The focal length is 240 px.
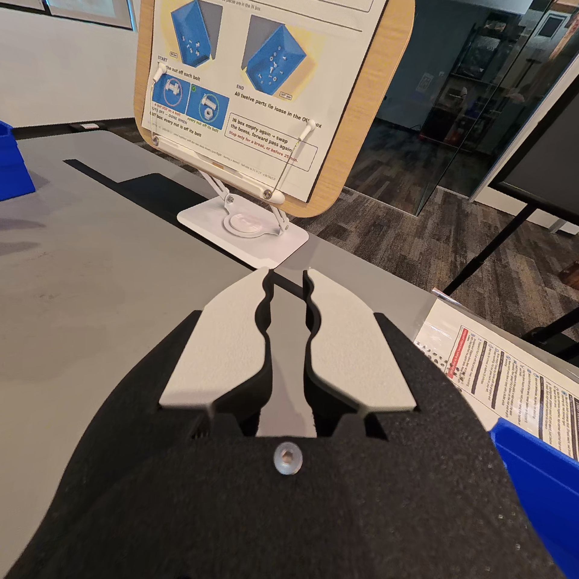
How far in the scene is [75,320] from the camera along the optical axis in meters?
0.29

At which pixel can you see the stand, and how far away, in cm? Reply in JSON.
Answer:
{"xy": [244, 232], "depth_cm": 45.8}

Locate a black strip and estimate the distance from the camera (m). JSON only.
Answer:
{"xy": [150, 188], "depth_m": 0.517}

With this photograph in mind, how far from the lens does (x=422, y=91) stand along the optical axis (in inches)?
188.53

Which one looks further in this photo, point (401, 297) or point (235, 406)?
point (401, 297)

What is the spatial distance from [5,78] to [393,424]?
3.30 m

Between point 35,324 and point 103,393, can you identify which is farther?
point 35,324

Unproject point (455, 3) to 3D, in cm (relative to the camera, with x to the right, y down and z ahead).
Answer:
(277.4, -477.1, 405.2)

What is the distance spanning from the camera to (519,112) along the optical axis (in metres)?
2.60

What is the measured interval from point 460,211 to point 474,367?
3.17 m

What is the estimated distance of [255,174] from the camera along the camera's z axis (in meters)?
0.31

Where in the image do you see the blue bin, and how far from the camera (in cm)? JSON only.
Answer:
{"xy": [539, 476], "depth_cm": 20.2}

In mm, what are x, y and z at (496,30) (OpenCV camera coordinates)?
(3019, -3779, 3542)

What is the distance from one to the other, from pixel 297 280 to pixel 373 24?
1.002 ft

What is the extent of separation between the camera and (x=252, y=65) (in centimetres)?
28.2

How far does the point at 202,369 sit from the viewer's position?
0.07 meters

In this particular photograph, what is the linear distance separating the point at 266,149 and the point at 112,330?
287mm

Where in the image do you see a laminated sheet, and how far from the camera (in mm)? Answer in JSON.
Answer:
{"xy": [507, 372], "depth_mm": 362}

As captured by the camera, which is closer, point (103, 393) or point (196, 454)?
point (196, 454)

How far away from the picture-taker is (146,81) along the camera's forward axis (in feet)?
1.13

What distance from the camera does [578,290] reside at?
2044 mm
